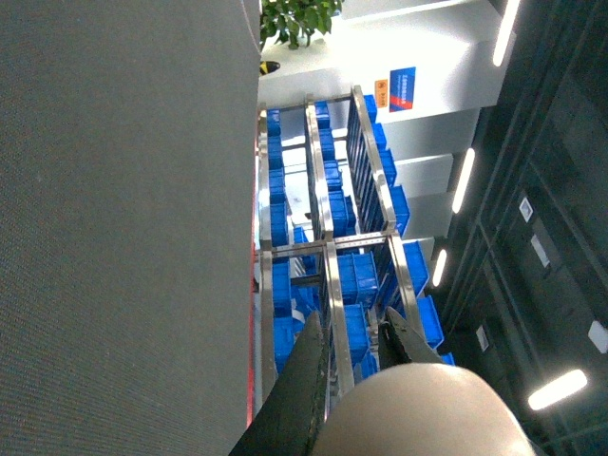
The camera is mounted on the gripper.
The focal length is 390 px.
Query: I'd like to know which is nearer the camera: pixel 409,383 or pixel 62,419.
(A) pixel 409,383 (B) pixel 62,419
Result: A
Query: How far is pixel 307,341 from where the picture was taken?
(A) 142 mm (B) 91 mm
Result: B
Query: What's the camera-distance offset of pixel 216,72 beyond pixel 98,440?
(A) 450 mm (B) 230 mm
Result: A
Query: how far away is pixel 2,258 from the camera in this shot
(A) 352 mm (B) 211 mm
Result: B
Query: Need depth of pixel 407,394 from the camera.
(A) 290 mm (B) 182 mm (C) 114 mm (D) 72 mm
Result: D
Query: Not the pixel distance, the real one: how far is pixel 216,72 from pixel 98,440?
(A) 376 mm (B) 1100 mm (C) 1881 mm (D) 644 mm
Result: D
